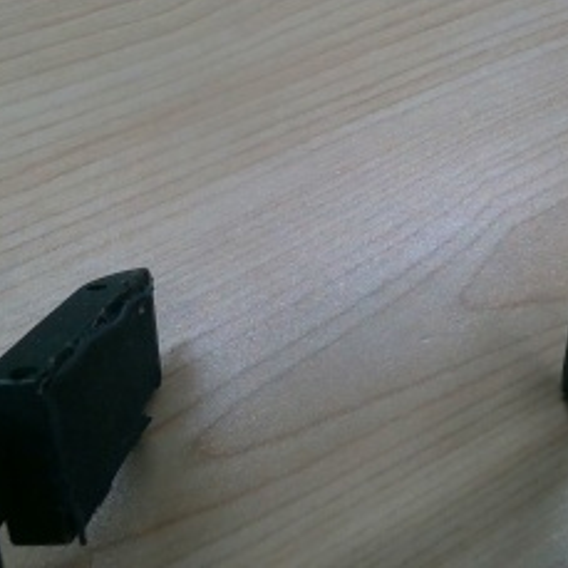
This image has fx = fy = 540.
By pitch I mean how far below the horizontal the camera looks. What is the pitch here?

63°

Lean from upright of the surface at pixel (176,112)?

90°

